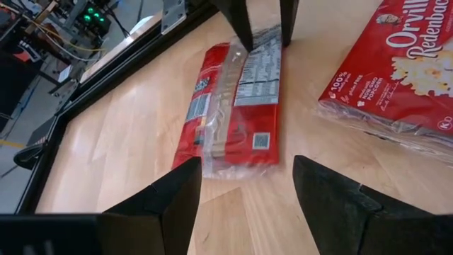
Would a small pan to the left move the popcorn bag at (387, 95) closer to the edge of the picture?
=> Yes.
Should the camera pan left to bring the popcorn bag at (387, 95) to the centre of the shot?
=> No.
